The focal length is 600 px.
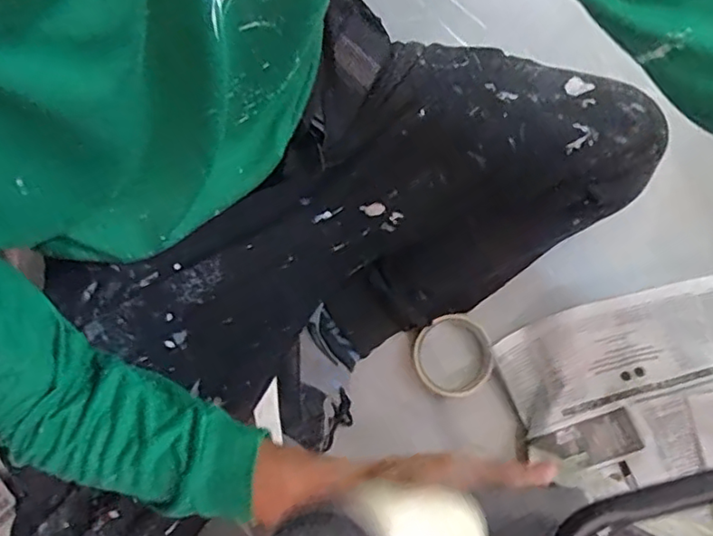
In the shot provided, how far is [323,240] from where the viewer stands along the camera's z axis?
561 millimetres

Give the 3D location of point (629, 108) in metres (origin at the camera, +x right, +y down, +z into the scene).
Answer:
(0.268, -0.157, 0.587)

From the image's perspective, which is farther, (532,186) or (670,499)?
(532,186)

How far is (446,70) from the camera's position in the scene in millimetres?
608

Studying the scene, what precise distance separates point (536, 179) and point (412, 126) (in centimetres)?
13.3

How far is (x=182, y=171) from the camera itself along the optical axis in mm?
452

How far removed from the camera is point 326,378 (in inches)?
24.34

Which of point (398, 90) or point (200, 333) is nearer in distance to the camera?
point (200, 333)

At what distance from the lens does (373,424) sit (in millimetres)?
662

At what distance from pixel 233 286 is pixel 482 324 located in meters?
0.285

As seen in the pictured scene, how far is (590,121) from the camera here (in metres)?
0.583

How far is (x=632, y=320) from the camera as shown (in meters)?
0.661

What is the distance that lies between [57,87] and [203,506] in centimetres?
26.9

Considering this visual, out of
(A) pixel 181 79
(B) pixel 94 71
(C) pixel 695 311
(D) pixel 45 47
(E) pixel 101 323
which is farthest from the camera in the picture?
(C) pixel 695 311

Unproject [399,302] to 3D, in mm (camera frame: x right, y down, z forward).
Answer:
(46, 37, 639)

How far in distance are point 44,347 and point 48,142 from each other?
0.146 m

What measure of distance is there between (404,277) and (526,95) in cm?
21.8

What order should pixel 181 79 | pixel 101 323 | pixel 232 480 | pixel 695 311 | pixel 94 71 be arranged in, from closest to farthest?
pixel 94 71, pixel 181 79, pixel 232 480, pixel 101 323, pixel 695 311

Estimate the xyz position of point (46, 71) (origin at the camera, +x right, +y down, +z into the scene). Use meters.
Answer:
(-0.146, -0.092, 0.282)

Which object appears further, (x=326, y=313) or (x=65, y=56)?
(x=326, y=313)

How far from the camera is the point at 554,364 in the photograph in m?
0.652

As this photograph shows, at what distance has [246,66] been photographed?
1.349ft

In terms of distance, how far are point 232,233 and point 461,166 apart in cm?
22.9
